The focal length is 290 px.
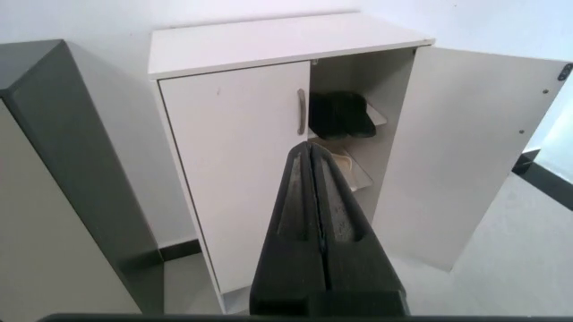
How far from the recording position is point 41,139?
38.2cm

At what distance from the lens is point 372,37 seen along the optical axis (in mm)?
483

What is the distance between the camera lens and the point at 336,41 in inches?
18.11

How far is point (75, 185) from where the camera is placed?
0.451 metres

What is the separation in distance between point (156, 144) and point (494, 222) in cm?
113.1

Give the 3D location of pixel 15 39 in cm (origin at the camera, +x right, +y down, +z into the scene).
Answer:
(-45.3, -21.4, 49.9)

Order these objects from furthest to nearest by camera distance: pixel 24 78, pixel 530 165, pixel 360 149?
pixel 530 165
pixel 360 149
pixel 24 78

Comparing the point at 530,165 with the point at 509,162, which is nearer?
the point at 509,162

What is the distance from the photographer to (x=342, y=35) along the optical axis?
491mm

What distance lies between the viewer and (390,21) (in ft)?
2.307

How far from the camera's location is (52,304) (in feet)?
1.823

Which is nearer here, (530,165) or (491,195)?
(491,195)

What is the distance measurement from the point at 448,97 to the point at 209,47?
405 mm

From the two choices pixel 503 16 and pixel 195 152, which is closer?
pixel 195 152

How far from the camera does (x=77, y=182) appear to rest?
17.99 inches

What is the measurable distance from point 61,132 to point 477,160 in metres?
0.698

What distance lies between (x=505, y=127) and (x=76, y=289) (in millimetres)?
815

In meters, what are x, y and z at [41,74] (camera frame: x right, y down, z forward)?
(-0.341, -0.128, 0.414)

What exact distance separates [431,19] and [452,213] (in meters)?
0.487

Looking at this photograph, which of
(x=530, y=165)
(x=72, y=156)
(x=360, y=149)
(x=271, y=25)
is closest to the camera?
(x=72, y=156)

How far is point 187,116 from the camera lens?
41.1 cm

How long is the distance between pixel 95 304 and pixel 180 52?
0.526 m

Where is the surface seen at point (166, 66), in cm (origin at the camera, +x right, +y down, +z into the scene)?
(-15.2, -12.8, 38.0)
